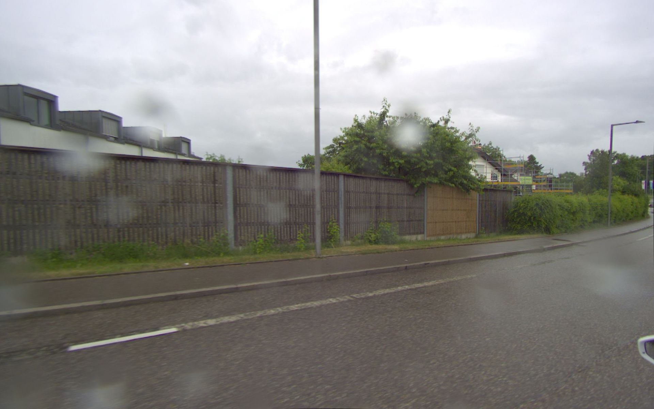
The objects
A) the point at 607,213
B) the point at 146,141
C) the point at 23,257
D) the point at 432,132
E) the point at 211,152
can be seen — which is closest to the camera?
the point at 23,257

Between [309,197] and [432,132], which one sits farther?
[432,132]

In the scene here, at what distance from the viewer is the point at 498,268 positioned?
8.34 meters

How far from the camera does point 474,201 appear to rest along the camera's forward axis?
17678 millimetres

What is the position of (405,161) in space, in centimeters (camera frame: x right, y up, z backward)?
(321, 184, -1412)

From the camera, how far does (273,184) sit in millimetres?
9723

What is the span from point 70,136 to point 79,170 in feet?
42.1

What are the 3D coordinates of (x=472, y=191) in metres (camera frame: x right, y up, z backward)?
(7.42, 0.79, -17.42)

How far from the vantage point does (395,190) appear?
1300 centimetres

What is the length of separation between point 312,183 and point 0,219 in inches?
281

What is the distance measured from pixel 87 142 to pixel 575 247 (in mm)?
23790

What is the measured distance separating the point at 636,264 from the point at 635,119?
23.9 m

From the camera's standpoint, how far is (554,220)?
63.0 feet

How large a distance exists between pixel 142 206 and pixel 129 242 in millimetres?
856

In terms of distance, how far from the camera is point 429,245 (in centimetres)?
1149

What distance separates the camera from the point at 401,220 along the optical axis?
526 inches

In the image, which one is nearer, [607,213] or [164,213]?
[164,213]

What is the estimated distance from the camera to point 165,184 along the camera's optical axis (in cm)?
823

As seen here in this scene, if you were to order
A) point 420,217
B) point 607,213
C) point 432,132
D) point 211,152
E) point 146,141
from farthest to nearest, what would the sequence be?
point 607,213
point 146,141
point 432,132
point 420,217
point 211,152

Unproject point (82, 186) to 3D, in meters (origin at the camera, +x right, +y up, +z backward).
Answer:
(-5.47, 0.43, -7.43)

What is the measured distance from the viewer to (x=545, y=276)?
7.52 m

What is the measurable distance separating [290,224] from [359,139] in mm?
5027
